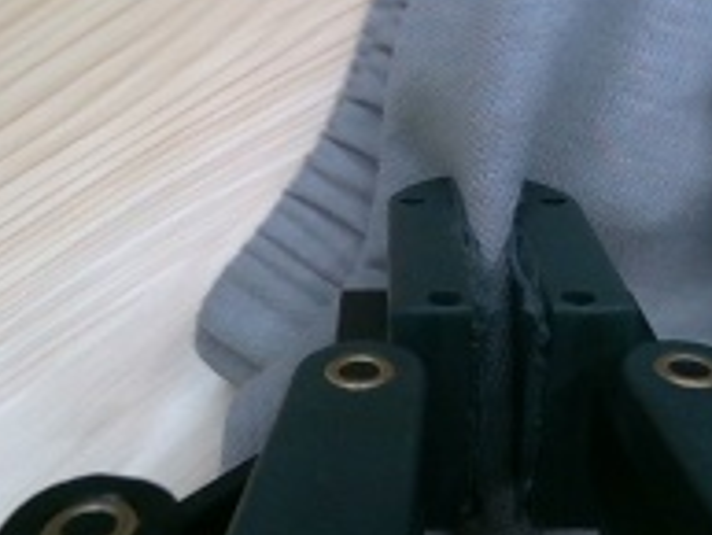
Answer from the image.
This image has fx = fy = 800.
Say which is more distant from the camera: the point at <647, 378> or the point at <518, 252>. the point at <518, 252>
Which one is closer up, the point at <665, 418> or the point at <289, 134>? the point at <665, 418>
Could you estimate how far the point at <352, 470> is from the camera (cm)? 6.5 cm
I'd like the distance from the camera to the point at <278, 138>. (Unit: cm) 14.9 cm
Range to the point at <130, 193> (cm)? 14.6 cm
